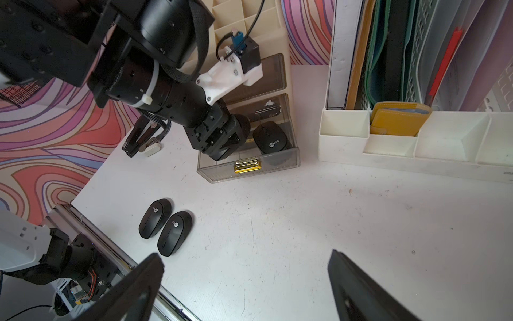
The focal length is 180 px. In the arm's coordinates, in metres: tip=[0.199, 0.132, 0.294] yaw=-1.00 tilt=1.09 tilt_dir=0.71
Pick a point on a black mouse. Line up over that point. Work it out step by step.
Black mouse: pixel (177, 229)
Going straight down, the gripper lands at: (290, 284)
Gap right in the picture ≈ -0.244 m
Gap up in the picture ≈ 0.100 m
Picture right, in the arm's axes = (cos(yaw), sin(yaw)) = (cos(-1.00), sin(-1.00)) = (0.540, -0.841)
Picture up, in the arm's axes = (-sin(yaw), cos(yaw)) = (0.841, 0.540)
Move = gap right × picture right + gap up × picture up = -0.244 × (0.540, -0.841) + 0.100 × (0.841, 0.540) = (-0.048, 0.259) m
New position = tip + move = (0.199, 0.132) + (-0.048, 0.259) = (0.151, 0.391) m
Length of the move = √((-0.048)² + 0.259²) = 0.263 m
Already lined up (within 0.02 m)? 0.263 ≥ 0.02, so no
